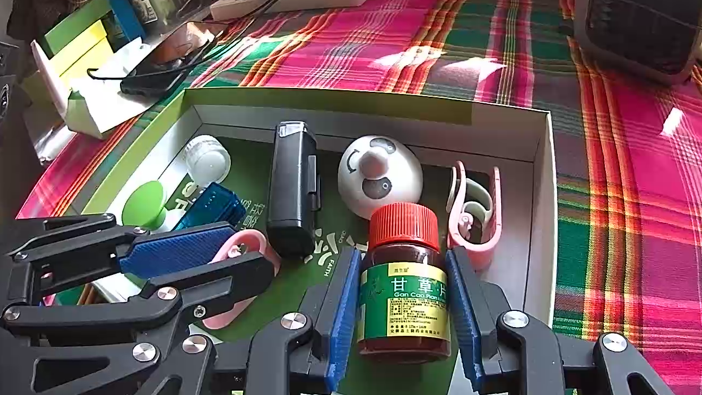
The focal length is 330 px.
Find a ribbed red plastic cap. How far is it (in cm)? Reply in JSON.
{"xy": [397, 221], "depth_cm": 11.7}
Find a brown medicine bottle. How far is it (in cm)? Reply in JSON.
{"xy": [403, 282], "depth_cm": 10.1}
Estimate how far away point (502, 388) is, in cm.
6.7
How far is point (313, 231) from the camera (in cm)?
14.2
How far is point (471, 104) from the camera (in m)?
0.154
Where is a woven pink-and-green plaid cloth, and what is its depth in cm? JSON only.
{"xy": [653, 196], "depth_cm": 14.8}
